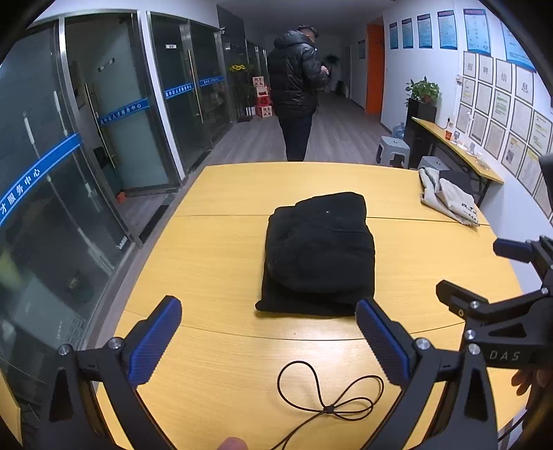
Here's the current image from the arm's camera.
**Check whether the distance from the camera to the surface at (142, 244) exceeds 0.9 m. Answer in JSON.**
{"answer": true}

**Quick one: depth of the surface at (125, 235) in metres? Answer in JSON.**
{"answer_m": 1.73}

**Less than 0.91 m between the lens and the surface at (139, 158)? Answer in JSON.**
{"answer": false}

**Could you tell me how far apart the surface at (451, 202) and the surface at (142, 244) really are in metres? Answer in JSON.**
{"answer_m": 2.35}

